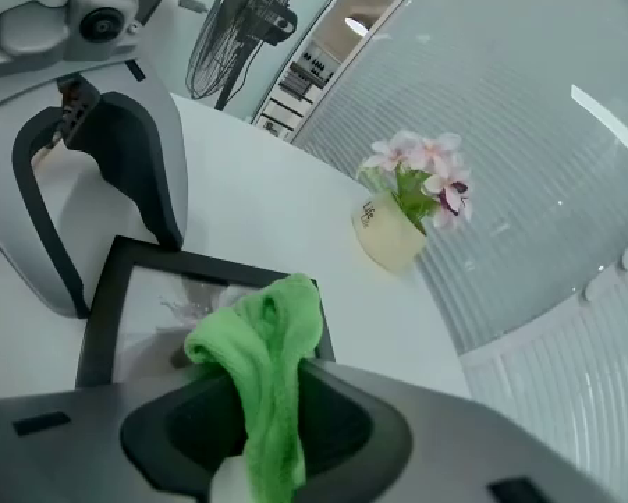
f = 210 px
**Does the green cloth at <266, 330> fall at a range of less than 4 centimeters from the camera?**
no

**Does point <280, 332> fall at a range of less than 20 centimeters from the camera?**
yes

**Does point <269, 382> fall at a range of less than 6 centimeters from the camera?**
no

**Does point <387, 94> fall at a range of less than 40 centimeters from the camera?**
no

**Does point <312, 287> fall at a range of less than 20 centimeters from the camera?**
yes

